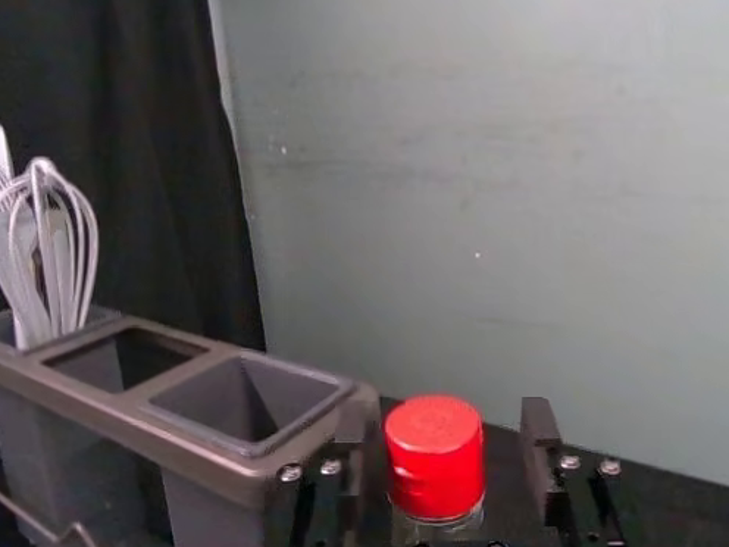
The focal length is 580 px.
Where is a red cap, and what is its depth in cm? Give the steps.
Position in the image: (432, 430)
Opposite edges: (390, 459), (483, 456)
Size in pixels = √((483 - 390)² + (459 - 456)²) = 93 px
Physical size ≈ 2.4 cm
Distance from the camera = focal length × physical size / size in pixels = 580 × 2.4 / 93 = 15.0 cm
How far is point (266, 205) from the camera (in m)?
0.950
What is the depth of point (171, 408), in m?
0.217
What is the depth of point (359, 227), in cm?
86.5
